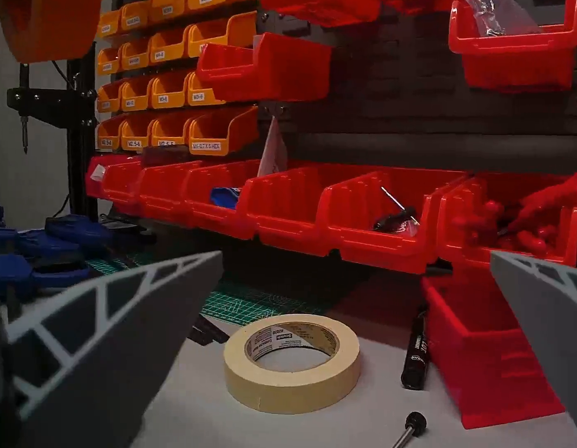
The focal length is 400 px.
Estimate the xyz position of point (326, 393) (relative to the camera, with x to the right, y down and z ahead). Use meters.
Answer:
(0.027, 0.129, 0.314)

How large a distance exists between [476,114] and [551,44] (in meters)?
0.192

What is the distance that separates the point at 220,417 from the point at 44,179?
5.130 feet

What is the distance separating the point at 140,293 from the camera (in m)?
0.087

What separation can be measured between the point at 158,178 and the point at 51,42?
0.355 m

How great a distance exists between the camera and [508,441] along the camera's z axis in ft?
0.840

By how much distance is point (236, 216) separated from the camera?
452mm

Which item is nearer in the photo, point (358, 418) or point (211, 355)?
point (358, 418)

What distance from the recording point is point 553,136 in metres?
0.391

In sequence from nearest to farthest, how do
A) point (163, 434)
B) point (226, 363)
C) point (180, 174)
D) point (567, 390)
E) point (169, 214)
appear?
point (567, 390), point (163, 434), point (226, 363), point (169, 214), point (180, 174)

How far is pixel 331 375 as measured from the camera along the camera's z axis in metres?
0.316

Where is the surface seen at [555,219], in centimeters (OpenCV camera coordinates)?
(20.7, 0.2, 28.5)

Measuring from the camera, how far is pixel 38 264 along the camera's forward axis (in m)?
0.549

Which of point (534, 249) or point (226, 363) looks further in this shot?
point (226, 363)

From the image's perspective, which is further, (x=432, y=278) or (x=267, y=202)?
(x=267, y=202)

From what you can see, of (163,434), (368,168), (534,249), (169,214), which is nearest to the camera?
(534,249)

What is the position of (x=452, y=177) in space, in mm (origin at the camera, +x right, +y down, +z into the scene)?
(183, -48, 429)

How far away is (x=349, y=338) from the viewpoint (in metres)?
0.365

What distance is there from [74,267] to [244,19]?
16.82 inches

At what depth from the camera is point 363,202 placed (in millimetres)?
410

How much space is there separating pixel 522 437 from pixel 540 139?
30.7 cm

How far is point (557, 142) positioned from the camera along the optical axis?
1.277ft

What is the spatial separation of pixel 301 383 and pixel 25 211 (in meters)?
1.861
